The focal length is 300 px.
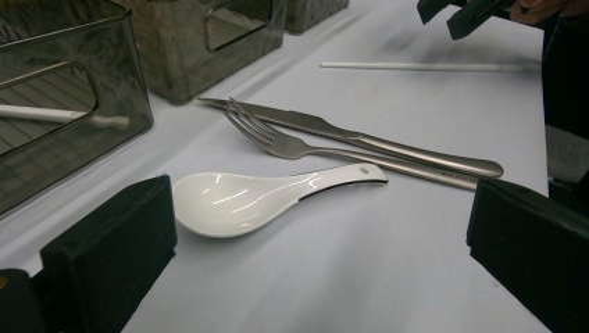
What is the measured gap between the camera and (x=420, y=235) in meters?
0.174

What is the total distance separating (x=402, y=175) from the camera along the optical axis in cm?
20.6

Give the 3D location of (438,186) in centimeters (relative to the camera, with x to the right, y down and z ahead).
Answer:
(9.8, 1.4, 20.3)

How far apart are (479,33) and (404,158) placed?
325 millimetres

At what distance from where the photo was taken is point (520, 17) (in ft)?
0.983

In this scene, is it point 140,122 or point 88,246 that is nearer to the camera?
point 88,246

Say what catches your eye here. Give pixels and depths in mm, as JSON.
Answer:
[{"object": "white ceramic spoon", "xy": [264, 197], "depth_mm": 175}]

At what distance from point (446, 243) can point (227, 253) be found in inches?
4.86

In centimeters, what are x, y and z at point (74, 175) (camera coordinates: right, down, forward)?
(-12.8, 0.6, 17.4)

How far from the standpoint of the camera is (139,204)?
0.228ft

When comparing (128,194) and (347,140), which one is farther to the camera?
(347,140)

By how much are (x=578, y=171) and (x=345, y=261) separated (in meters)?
1.565

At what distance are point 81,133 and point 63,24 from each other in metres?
0.102

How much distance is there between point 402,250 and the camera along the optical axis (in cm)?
16.5

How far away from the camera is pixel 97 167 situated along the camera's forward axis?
0.592 ft

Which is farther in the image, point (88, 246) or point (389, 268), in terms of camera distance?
point (389, 268)

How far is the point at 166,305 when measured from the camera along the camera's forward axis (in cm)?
13.2

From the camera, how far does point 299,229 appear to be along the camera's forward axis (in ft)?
0.547
